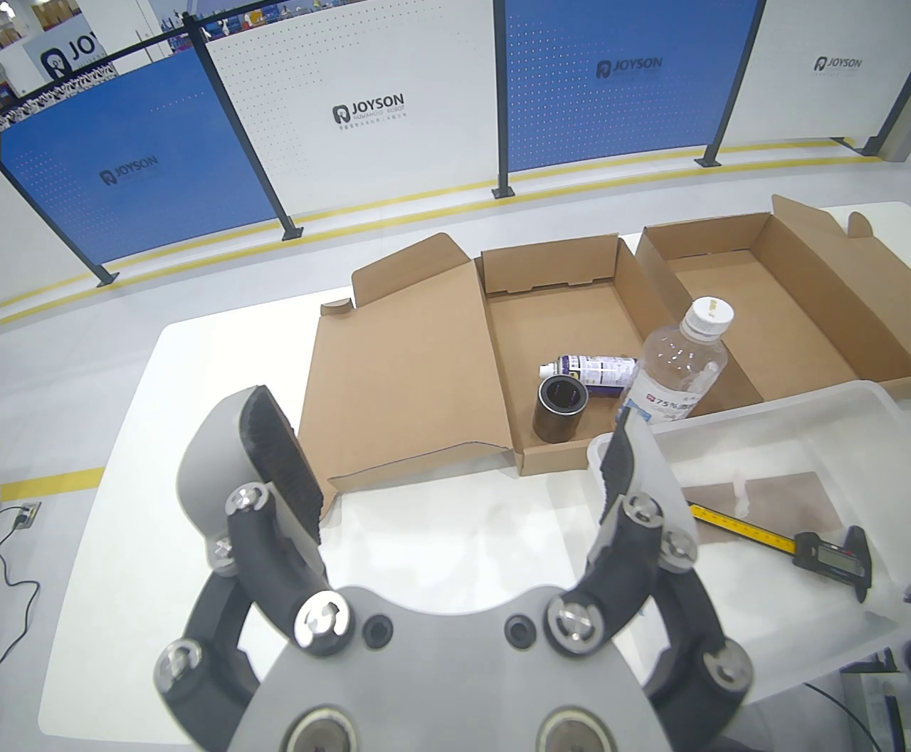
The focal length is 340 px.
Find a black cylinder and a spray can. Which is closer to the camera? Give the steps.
Black cylinder: at (559, 407), depth ~ 34.6 cm
Spray can: at (593, 370), depth ~ 39.8 cm
Depths: 34.6 < 39.8
Closer: black cylinder
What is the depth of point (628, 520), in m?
0.080
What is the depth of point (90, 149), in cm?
174.4
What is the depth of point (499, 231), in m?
2.015
